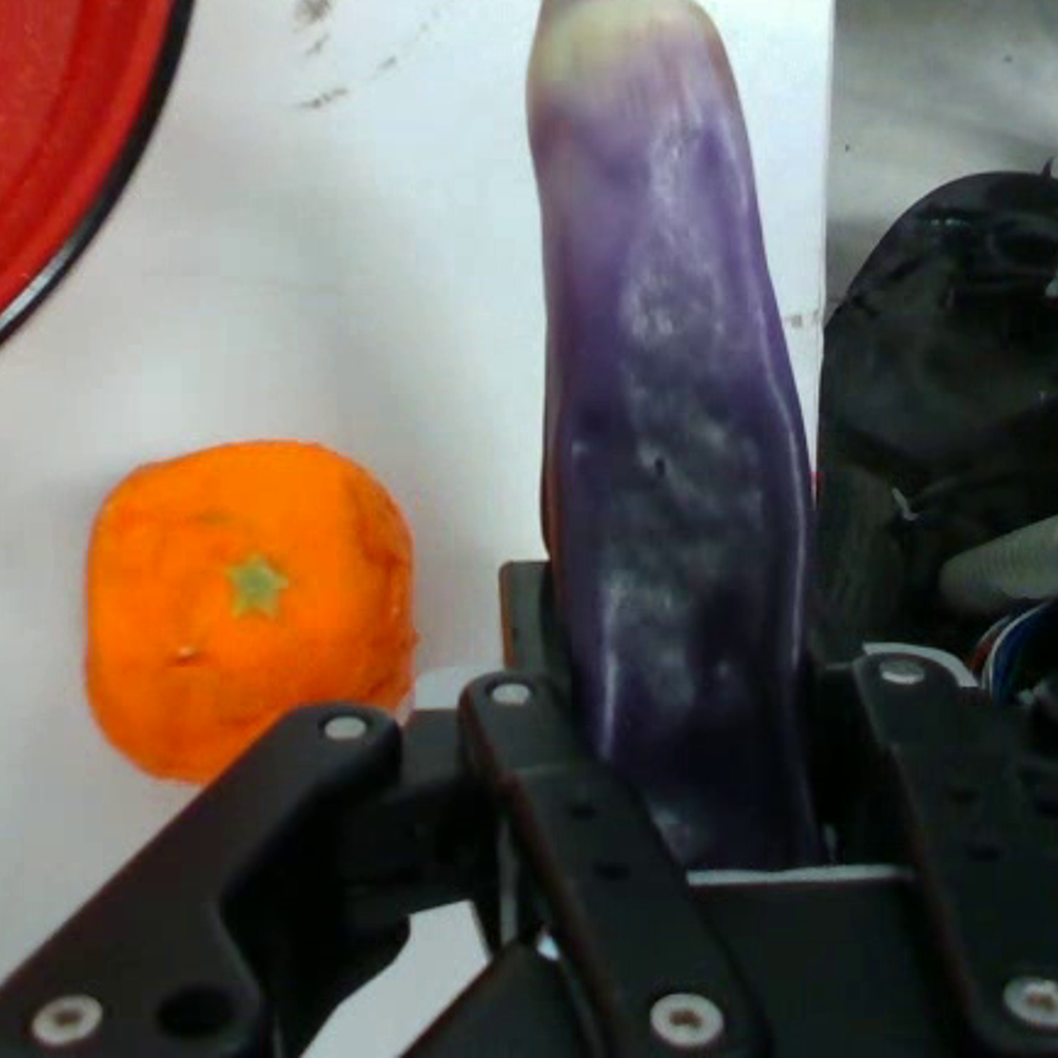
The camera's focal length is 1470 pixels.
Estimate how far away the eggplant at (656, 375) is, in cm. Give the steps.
True size ≈ 2.8 cm
Edges: (545, 380), (789, 371)
Size in pixels = √((789 - 545)² + (380 - 371)²) = 244 px
Depth = focal length · true size / size in pixels = 1470 · 2.8 / 244 = 16.9 cm
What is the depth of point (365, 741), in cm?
14.5
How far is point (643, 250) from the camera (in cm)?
16.7
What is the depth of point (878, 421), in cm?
74.7
